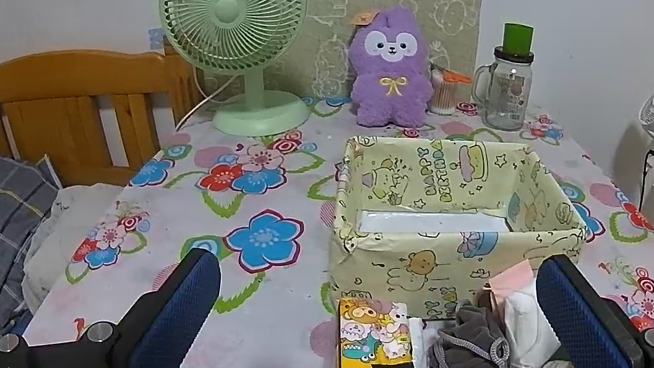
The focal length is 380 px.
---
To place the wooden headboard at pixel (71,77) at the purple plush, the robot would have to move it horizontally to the right in the image.
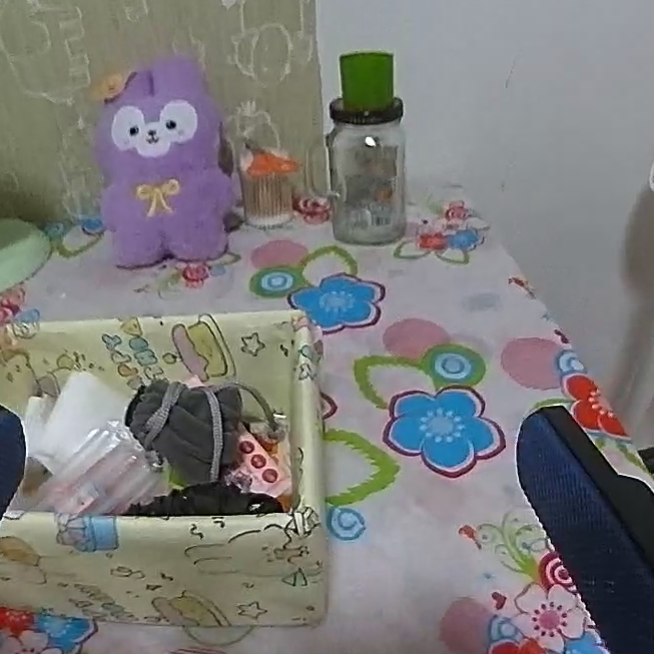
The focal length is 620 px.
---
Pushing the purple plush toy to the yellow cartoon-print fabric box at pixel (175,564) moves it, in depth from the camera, closer
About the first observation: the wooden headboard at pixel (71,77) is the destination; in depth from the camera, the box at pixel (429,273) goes farther
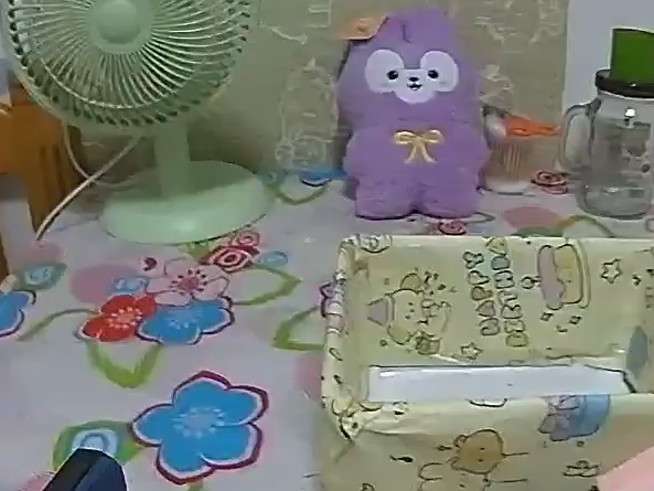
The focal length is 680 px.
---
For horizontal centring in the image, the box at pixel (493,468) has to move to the left.
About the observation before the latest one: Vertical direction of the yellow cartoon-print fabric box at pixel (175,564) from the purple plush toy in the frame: down
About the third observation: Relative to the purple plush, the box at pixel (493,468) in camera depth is closer.
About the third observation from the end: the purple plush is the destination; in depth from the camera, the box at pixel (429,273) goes farther
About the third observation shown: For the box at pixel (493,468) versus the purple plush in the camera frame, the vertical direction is down.
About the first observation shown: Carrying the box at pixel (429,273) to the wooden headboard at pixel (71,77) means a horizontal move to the left in the frame.
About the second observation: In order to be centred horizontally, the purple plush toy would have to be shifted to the right.
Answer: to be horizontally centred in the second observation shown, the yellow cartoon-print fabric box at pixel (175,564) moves right.
